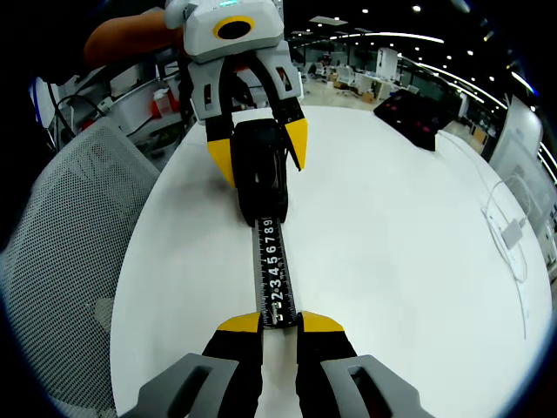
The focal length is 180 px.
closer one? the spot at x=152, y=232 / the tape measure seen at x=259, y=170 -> the tape measure seen at x=259, y=170
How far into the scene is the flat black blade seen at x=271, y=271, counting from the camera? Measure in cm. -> approx. 13.8 centimeters
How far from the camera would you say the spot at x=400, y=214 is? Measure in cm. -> approx. 18.5 centimeters
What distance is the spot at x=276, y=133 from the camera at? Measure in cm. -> approx. 14.3 centimeters
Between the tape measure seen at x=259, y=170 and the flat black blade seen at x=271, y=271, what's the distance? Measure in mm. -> approx. 82 millimeters
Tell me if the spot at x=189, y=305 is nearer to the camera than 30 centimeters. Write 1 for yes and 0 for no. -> 1
